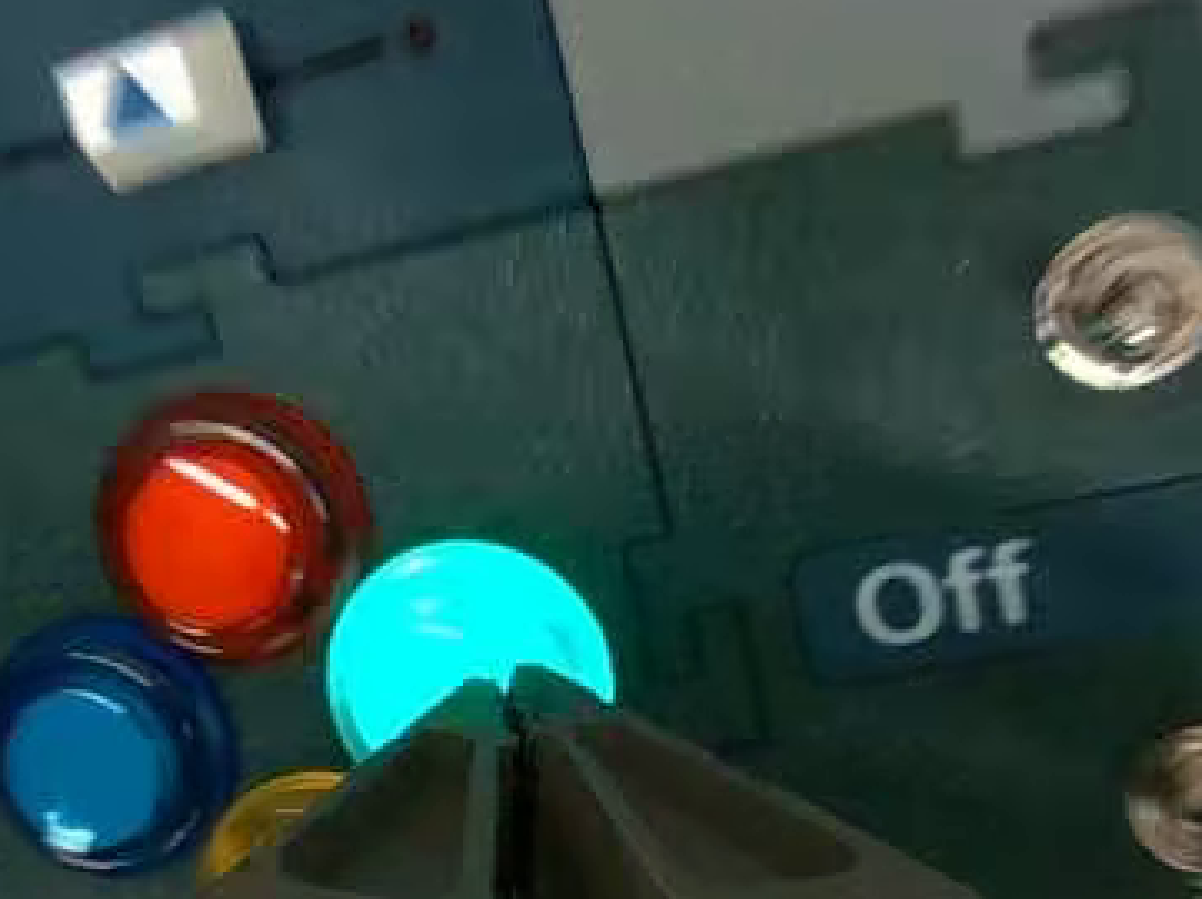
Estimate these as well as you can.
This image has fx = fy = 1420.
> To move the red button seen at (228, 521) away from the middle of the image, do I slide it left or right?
Left
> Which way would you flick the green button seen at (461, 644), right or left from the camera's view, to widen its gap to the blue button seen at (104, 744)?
Right
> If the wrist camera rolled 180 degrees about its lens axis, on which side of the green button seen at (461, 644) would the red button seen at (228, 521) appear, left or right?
Right
